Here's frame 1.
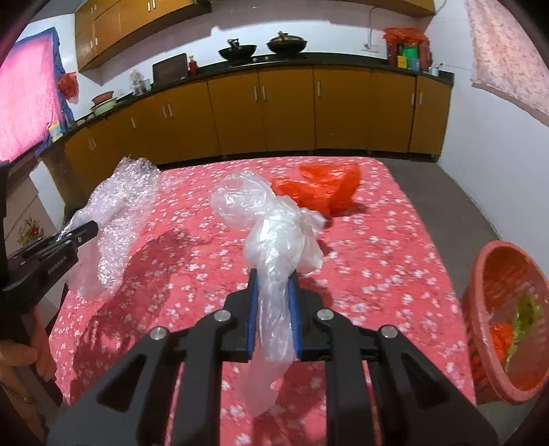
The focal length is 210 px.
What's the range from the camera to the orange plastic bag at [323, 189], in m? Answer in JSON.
{"answer_m": 0.3}

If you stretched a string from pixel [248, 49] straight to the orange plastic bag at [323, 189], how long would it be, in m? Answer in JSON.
{"answer_m": 1.6}

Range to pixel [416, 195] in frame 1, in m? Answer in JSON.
{"answer_m": 1.1}

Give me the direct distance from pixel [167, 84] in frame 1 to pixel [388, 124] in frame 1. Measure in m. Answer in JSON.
{"answer_m": 1.7}

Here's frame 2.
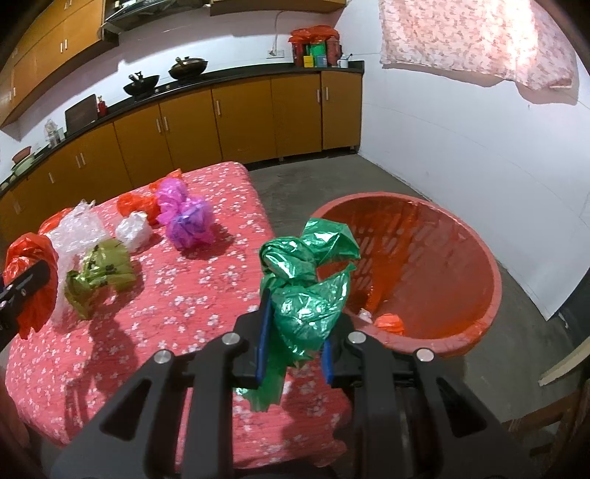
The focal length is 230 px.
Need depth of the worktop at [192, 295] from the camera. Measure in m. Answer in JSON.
{"answer_m": 0.2}

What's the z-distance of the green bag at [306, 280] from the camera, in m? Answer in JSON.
{"answer_m": 0.1}

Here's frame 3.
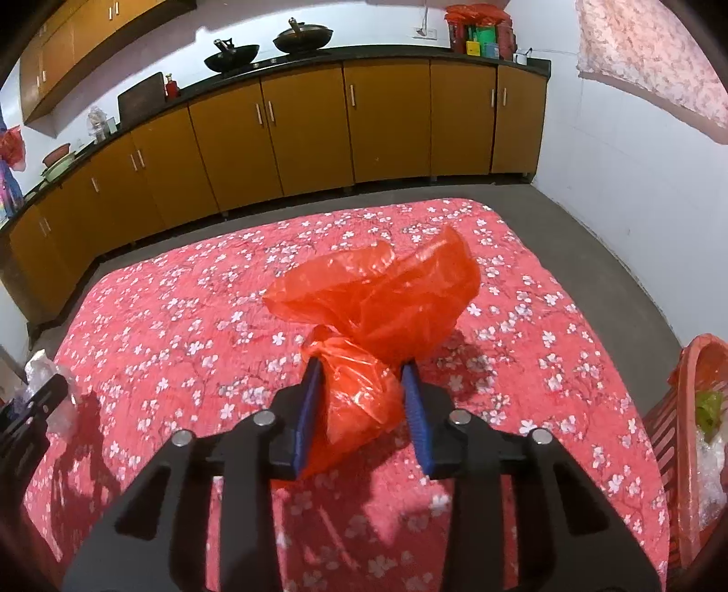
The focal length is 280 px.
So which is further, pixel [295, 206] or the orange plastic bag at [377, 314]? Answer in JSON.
{"answer": "pixel [295, 206]"}

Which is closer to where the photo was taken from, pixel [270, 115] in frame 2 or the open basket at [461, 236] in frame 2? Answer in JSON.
{"answer": "open basket at [461, 236] in frame 2"}

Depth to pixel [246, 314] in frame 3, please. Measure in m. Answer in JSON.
{"answer_m": 0.2}

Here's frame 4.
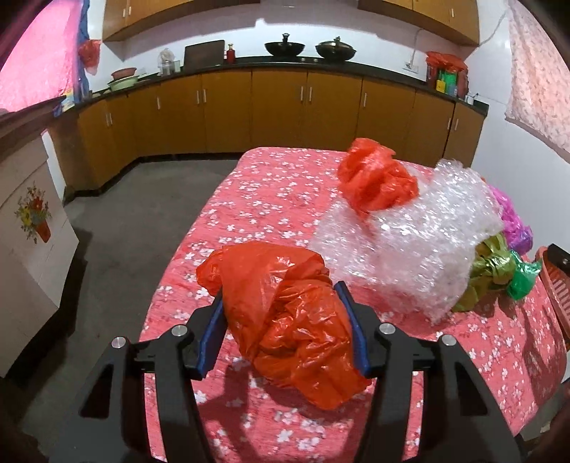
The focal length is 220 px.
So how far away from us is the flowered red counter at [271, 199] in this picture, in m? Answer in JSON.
{"answer_m": 0.3}

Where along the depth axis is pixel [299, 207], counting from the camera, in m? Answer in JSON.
{"answer_m": 0.3}

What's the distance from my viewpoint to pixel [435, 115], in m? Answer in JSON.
{"answer_m": 1.2}

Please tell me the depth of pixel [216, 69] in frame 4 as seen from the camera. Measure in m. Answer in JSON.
{"answer_m": 1.2}

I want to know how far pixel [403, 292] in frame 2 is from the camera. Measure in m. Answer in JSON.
{"answer_m": 0.4}

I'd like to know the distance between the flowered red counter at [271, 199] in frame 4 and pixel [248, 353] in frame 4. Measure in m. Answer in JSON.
{"answer_m": 0.2}

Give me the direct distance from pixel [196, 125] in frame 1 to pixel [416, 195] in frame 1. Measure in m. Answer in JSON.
{"answer_m": 1.7}

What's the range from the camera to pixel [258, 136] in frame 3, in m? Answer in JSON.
{"answer_m": 1.1}

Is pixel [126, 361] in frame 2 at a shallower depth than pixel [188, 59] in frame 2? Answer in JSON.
{"answer": true}

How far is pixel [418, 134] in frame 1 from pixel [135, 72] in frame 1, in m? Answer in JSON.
{"answer_m": 2.7}

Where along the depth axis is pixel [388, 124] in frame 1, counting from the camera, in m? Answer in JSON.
{"answer_m": 1.3}

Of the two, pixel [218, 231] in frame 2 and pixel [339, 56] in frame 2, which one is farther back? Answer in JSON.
{"answer": "pixel [339, 56] in frame 2"}

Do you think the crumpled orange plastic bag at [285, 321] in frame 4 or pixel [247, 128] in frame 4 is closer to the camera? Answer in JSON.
{"answer": "crumpled orange plastic bag at [285, 321] in frame 4"}

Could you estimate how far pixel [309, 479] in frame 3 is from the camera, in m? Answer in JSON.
{"answer_m": 0.1}

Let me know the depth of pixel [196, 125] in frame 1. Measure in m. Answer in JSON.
{"answer_m": 1.4}

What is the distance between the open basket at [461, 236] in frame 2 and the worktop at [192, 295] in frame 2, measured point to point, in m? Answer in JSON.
{"answer_m": 0.4}

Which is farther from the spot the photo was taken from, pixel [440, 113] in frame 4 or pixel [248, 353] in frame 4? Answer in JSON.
{"answer": "pixel [440, 113] in frame 4"}

